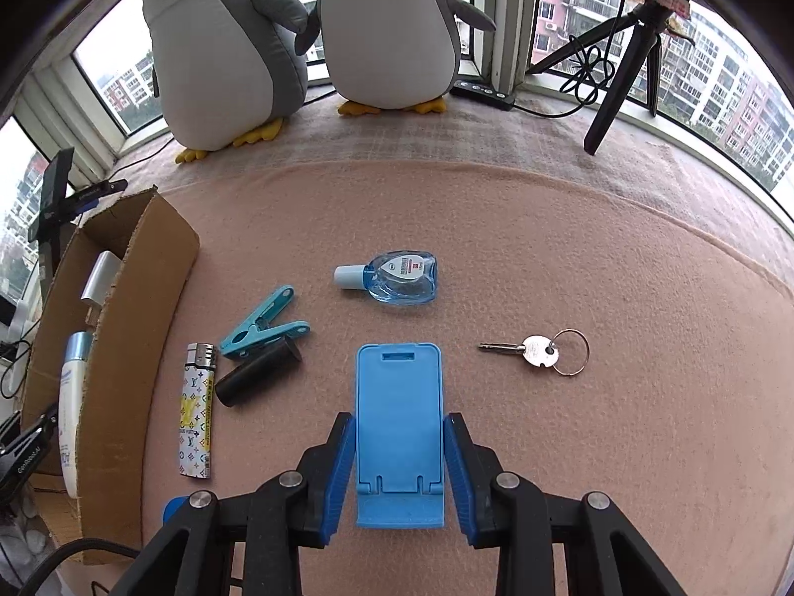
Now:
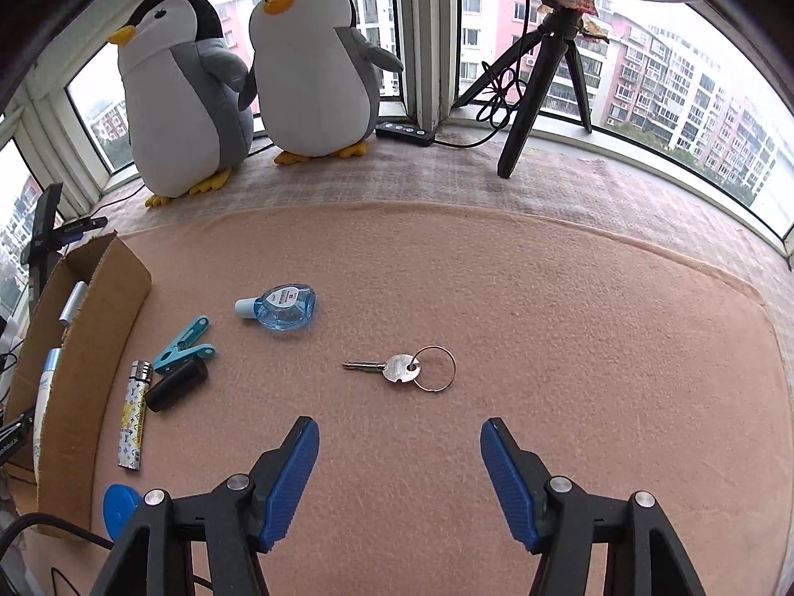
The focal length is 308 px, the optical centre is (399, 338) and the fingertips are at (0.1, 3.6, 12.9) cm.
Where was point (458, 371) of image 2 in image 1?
[589, 355]
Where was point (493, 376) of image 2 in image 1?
[615, 361]
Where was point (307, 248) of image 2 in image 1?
[408, 210]
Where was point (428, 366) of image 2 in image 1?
[561, 349]
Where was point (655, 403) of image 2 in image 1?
[723, 391]
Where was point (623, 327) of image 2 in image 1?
[702, 319]
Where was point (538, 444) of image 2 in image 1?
[648, 426]
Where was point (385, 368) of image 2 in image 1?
[525, 351]
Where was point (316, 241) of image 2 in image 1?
[417, 202]
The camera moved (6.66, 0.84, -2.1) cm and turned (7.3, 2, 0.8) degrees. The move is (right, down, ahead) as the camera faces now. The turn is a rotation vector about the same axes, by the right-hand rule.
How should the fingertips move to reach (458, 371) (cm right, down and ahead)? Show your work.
Same point in image 1: (589, 355)
Lens distortion: too large to triangulate
Estimated depth ~ 17.3 cm
Right of the camera = (x - centre x) * depth / focal length = (458 - 399) * 17.3 / 308 = 3.3 cm
Down from the camera = (y - centre y) * depth / focal length = (371 - 338) * 17.3 / 308 = 1.9 cm
Offset = (right, down, depth) - fingertips = (3.3, 1.9, 17.3) - (0.1, 3.6, 12.9) = (3.2, -1.7, 4.4) cm
If I closed now, would that point be between the fingertips? no
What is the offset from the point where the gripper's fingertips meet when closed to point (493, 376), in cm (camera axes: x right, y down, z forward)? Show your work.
Same point in image 1: (615, 361)
Lens distortion: too large to triangulate
Estimated depth ~ 17.0 cm
Right of the camera ~ 5.4 cm
Down from the camera ~ 2.2 cm
Offset = (right, down, depth) - fingertips = (5.4, 2.2, 17.0) - (0.1, 3.6, 12.9) = (5.3, -1.4, 4.1) cm
If I closed now, would that point be between the fingertips? no
